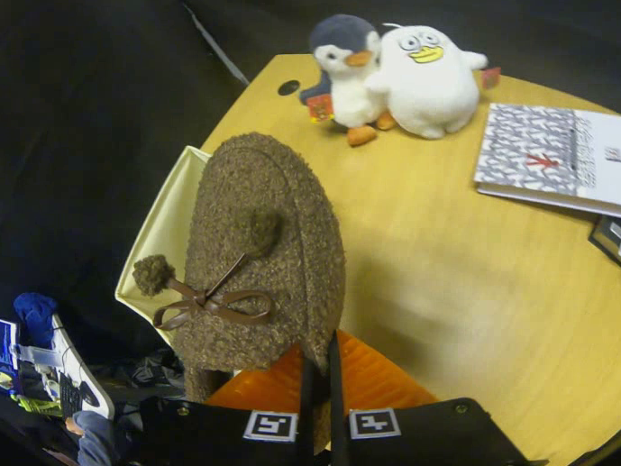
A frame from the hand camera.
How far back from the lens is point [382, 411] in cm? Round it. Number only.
7
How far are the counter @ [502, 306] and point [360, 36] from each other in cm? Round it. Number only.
44
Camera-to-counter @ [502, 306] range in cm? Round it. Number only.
31
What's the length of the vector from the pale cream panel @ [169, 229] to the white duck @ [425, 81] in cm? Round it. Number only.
43
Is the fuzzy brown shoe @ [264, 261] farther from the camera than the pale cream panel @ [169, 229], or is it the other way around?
pale cream panel
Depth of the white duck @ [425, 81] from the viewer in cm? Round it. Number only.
32
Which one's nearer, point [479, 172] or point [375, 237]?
point [479, 172]
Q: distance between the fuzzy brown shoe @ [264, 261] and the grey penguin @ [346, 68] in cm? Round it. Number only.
34
